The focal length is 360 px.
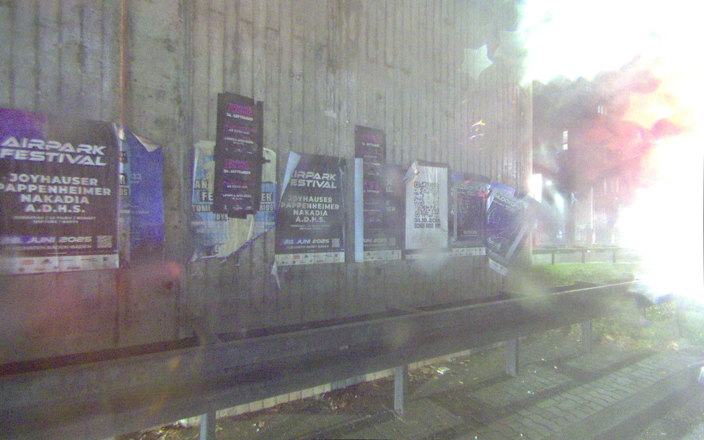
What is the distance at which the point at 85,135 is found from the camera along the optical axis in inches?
81.3

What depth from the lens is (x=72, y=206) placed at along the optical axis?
2.04 metres

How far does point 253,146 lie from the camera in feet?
8.51

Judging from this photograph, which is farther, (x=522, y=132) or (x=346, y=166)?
(x=522, y=132)

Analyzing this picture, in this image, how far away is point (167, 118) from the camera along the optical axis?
2.34 metres

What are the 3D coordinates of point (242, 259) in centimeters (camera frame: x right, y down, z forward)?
(-79, 25, 256)

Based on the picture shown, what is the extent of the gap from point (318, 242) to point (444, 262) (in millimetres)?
1436

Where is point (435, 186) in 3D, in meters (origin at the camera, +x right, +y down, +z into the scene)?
(0.80, -0.35, 3.58)

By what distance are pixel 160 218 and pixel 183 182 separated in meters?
0.27

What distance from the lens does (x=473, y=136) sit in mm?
3901

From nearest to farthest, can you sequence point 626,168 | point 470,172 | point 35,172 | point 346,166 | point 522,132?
point 35,172 → point 346,166 → point 470,172 → point 522,132 → point 626,168

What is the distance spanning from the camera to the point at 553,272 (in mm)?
9526

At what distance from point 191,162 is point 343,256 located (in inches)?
52.7

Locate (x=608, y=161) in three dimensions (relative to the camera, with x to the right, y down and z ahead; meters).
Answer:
(33.29, -7.64, 47.28)

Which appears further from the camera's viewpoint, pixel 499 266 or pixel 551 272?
pixel 551 272

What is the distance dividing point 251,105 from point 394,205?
146 centimetres

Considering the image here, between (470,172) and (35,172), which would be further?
(470,172)

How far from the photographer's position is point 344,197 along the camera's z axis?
303cm

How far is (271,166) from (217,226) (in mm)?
568

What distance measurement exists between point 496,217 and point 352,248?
1788 mm

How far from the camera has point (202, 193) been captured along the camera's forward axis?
2424mm

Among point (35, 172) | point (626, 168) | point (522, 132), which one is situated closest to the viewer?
point (35, 172)

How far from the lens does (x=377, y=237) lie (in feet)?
10.5
